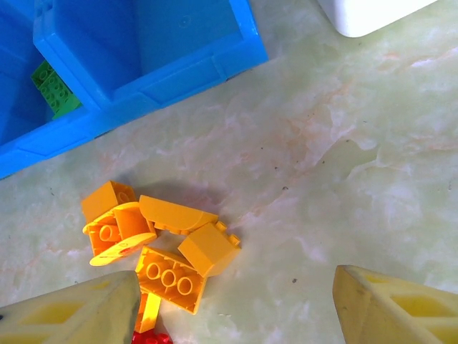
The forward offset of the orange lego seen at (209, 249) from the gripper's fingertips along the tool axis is 9.9 cm.
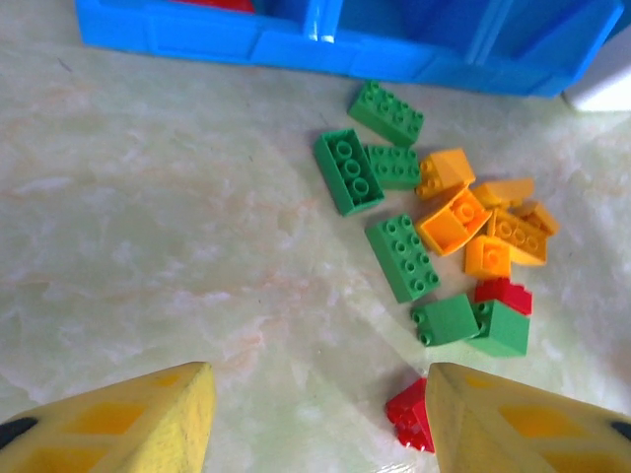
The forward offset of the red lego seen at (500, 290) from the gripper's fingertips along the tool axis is 18.5 cm.
